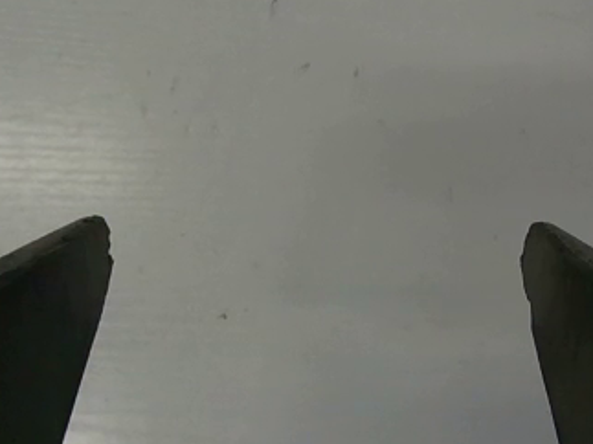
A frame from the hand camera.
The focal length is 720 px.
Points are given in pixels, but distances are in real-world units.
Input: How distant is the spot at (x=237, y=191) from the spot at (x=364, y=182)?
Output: approximately 0.05 m
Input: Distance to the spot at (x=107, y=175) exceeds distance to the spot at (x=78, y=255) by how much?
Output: approximately 0.14 m
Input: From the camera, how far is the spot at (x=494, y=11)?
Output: approximately 0.28 m
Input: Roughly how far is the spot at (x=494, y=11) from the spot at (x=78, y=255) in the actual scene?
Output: approximately 0.20 m
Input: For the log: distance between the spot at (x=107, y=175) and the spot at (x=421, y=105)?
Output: approximately 0.12 m
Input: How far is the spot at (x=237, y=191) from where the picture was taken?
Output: approximately 0.28 m
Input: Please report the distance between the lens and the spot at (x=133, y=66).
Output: approximately 0.28 m
